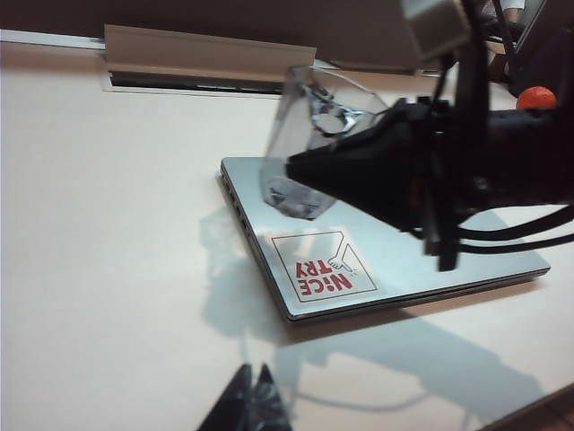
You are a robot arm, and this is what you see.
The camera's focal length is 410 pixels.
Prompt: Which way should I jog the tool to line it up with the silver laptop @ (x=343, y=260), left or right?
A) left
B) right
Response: B

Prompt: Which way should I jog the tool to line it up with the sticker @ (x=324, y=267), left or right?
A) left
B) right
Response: B

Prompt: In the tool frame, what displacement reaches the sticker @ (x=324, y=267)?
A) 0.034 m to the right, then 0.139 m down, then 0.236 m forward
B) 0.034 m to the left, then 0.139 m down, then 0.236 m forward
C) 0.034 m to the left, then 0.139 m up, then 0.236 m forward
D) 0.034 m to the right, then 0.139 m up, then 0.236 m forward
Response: A

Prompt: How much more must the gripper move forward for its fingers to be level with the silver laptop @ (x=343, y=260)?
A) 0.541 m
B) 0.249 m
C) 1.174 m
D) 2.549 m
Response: B

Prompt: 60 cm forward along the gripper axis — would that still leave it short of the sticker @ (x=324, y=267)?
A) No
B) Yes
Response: A

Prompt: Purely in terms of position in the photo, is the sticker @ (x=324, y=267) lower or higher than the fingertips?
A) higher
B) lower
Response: A

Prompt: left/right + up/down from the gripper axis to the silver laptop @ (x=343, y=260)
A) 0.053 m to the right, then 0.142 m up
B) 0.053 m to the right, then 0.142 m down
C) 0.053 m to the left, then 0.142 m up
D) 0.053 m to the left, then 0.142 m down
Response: B

